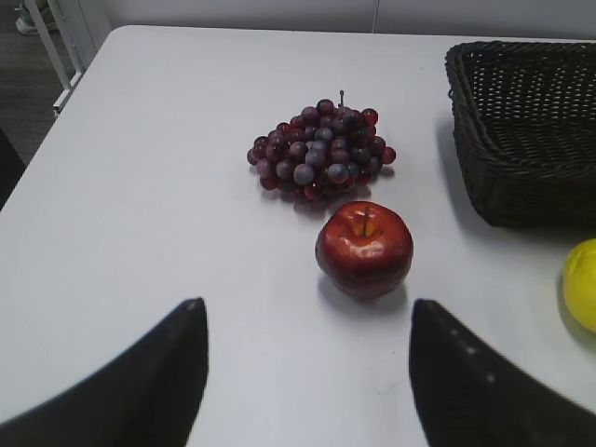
Were the lemon dragged directly toward the gripper, would it drift left or right in this view?
Left.
If the picture were gradually cropped from its right side, which of the dark red apple or the lemon would survive longer?
The dark red apple.
Pushing it toward the image centre, which direction does the black basket at x=484, y=149 go: left or right?
Left.
Of left or right, which half of the picture lacks the part of the black basket at x=484, y=149?
Left.
